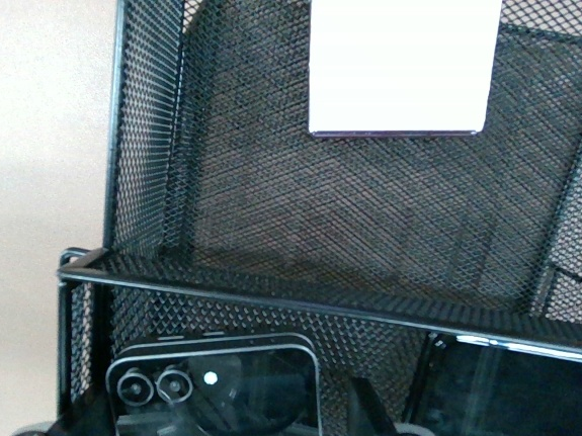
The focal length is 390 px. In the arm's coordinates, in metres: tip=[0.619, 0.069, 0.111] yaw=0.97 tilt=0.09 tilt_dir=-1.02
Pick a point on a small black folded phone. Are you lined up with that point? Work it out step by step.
Small black folded phone: at (220, 414)
Spot straight below the gripper: (235, 386)
Gap right in the picture ≈ -0.003 m
Gap up in the picture ≈ 0.006 m, after correcting for the viewing angle (in raw pixels, the point is below the landing spot)
Picture right, in the arm's axes = (cos(yaw), sin(yaw)) = (cos(0.97), sin(0.97)) = (0.565, 0.825)
Picture up, in the arm's axes = (-sin(yaw), cos(yaw)) = (-0.825, 0.565)
Move = gap right · picture right + gap up · picture up = -0.003 · (0.565, 0.825) + 0.006 · (-0.825, 0.565) = (-0.007, 0.001) m
Goal = tip + move = (0.619, 0.069) + (-0.007, 0.001) = (0.612, 0.070) m
Length of the move = √((-0.007)² + 0.001²) = 0.007 m
Lined up (within 0.02 m)? 0.007 < 0.02, so yes
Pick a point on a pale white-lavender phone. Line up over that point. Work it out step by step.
Pale white-lavender phone: at (401, 67)
Spot straight below the gripper: (235, 386)
Gap right in the picture ≈ 0.070 m
Gap up in the picture ≈ 0.130 m
Picture right, in the arm's axes = (cos(yaw), sin(yaw)) = (cos(0.97), sin(0.97)) = (0.565, 0.825)
Picture up, in the arm's axes = (-sin(yaw), cos(yaw)) = (-0.825, 0.565)
Move = gap right · picture right + gap up · picture up = 0.070 · (0.565, 0.825) + 0.130 · (-0.825, 0.565) = (-0.068, 0.131) m
Goal = tip + move = (0.619, 0.069) + (-0.068, 0.131) = (0.551, 0.200) m
Length of the move = √((-0.068)² + 0.131²) = 0.148 m
Lined up before the move (within 0.02 m)? 0.148 ≥ 0.02, so no
